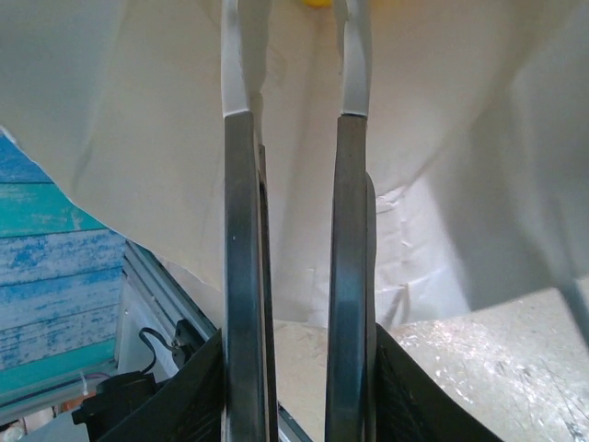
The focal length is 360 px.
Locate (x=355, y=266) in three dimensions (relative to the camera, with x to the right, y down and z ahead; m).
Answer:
(0.013, 0.010, 0.079)

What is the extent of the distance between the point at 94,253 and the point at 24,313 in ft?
0.432

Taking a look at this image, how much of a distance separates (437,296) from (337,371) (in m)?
0.175

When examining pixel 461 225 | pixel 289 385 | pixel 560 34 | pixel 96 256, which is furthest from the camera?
pixel 96 256

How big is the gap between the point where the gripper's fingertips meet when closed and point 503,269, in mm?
155

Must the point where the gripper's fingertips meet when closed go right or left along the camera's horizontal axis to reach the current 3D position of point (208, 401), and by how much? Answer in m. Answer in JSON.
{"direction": "left", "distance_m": 0.018}

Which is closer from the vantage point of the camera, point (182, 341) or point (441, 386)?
point (441, 386)

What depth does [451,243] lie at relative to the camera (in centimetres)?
21.9

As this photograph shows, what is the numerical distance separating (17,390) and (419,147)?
72.9cm

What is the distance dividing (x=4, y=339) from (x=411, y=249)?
0.633m

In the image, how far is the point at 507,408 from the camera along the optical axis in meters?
0.203

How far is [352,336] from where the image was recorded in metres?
0.075

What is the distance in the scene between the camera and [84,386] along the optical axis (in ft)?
2.074

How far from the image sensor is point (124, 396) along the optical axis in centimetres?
33.1

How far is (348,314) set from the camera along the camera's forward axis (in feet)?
0.250

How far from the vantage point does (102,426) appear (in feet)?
1.025

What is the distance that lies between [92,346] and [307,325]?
0.545m

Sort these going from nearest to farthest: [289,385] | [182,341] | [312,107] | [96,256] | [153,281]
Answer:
1. [312,107]
2. [289,385]
3. [182,341]
4. [153,281]
5. [96,256]

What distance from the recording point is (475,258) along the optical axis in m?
0.210

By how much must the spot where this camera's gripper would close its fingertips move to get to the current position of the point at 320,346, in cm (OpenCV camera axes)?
(2.1, 7.5, 20.9)

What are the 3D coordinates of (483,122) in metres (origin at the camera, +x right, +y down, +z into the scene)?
(0.106, -0.054, 0.202)

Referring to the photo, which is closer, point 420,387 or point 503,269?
point 420,387

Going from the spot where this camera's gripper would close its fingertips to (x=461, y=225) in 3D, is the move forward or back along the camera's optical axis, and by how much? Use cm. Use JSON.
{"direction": "forward", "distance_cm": 11.9}

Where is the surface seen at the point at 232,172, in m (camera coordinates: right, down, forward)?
(-0.014, -0.011, 0.083)

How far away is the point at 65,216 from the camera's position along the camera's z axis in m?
0.535

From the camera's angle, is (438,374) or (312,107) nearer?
(438,374)

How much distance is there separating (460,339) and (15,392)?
0.706m
